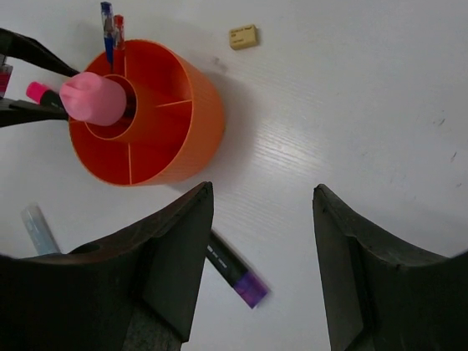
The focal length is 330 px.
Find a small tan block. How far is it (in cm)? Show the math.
Pixel: (244, 37)
Opposite edges: (229, 40), (257, 33)
Size in the image = sqrt((257 - 229)^2 + (40 - 33)^2) = 29 px
Physical size ≈ 3.5 cm
Distance = focal length * physical size / size in the image = 330 * 3.5 / 29 = 39.8 cm
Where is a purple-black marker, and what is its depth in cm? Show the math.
Pixel: (226, 261)
Opposite edges: (224, 277), (241, 260)
Size in the image = sqrt((241 - 224)^2 + (277 - 260)^2) = 24 px
Physical size ≈ 2.6 cm
Distance = focal length * physical size / size in the image = 330 * 2.6 / 24 = 35.8 cm
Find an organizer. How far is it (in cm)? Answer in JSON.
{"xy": [170, 141], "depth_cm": 35.2}
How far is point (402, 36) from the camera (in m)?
0.35
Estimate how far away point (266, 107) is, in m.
0.39
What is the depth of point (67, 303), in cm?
5.3
